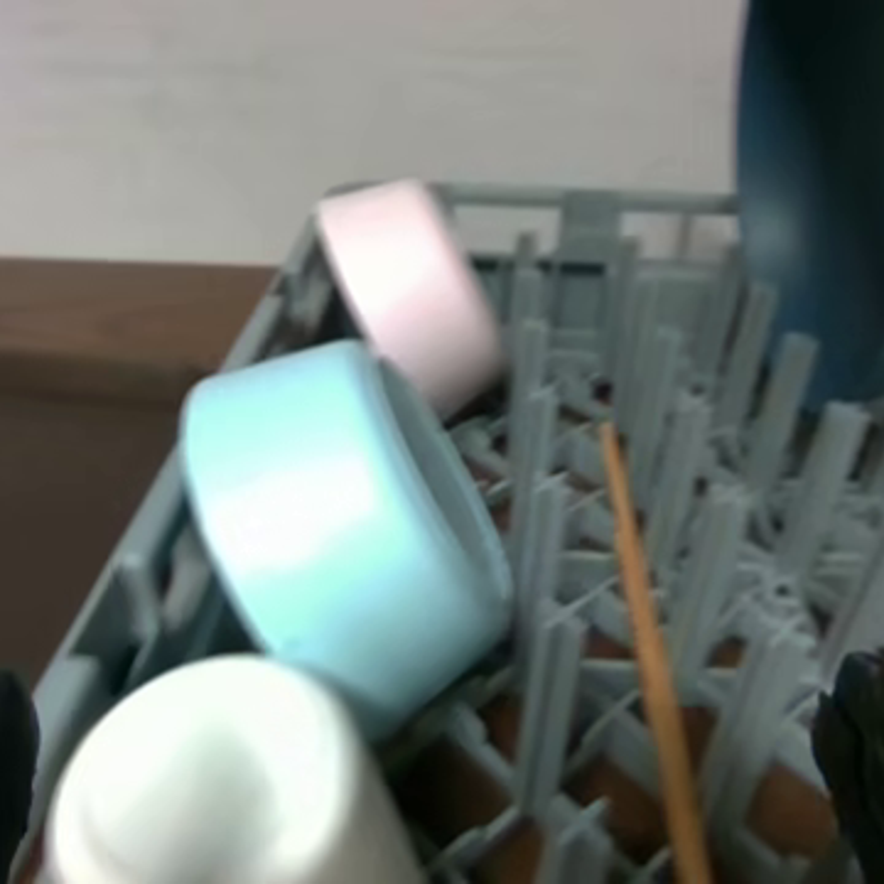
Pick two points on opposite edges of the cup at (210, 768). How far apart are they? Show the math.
Actual size ≈ 5.9 cm
Edge pixels: (67, 768), (374, 768)
Size in the image = 374 − 67 = 307 px
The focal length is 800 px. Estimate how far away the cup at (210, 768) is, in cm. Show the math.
Depth = focal length × actual size ÷ size in the image = 800 × 5.9 ÷ 307 = 15.4 cm
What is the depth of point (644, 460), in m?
0.36
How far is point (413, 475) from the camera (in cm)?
19.8
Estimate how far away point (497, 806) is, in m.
0.24
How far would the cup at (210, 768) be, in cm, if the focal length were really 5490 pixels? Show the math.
Depth = focal length × actual size ÷ size in the image = 5490 × 5.9 ÷ 307 = 105.5 cm
